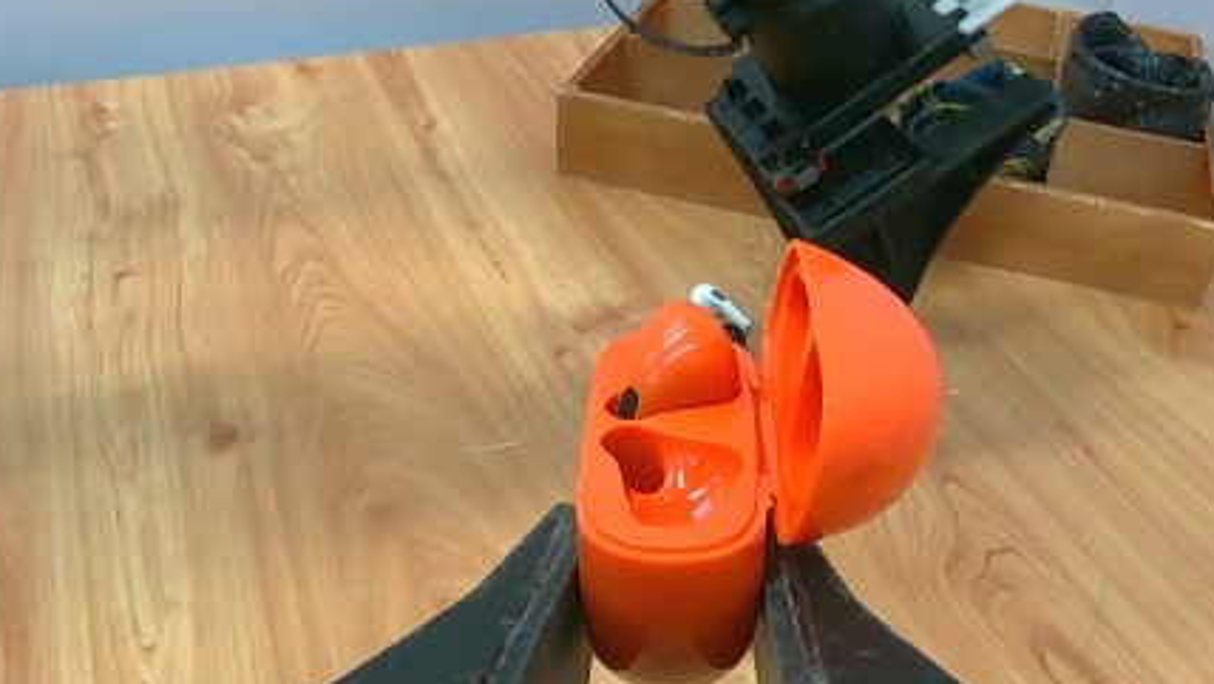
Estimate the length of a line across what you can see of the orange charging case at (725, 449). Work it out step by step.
Physical size ≈ 4.8 cm
Opposite edges: (582, 596), (886, 286)
Size in the image = √((886 - 582)² + (596 - 286)²) = 434 px
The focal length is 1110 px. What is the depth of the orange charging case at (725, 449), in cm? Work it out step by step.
Depth = focal length · physical size / size in the image = 1110 · 4.8 / 434 = 12.3 cm
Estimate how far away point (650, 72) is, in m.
0.649
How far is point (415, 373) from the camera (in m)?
0.468
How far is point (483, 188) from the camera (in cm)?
58.7
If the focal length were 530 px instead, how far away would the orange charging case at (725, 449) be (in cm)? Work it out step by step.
Depth = focal length · physical size / size in the image = 530 · 4.8 / 434 = 5.9 cm
